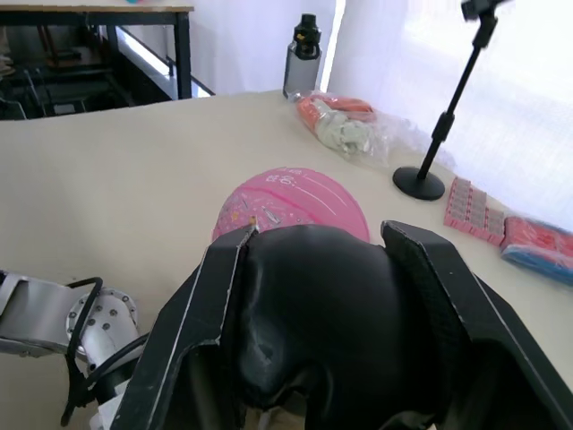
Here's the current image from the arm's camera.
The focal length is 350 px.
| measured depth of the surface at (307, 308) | 6 centimetres |
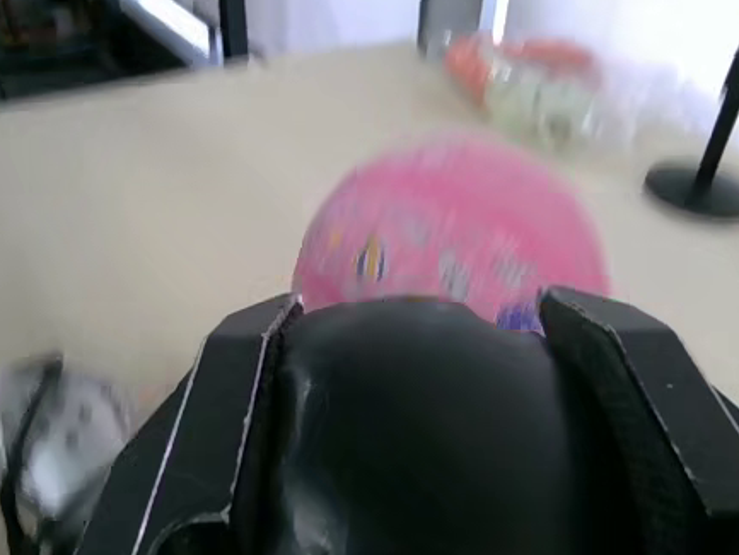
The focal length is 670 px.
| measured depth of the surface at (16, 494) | 27 centimetres |
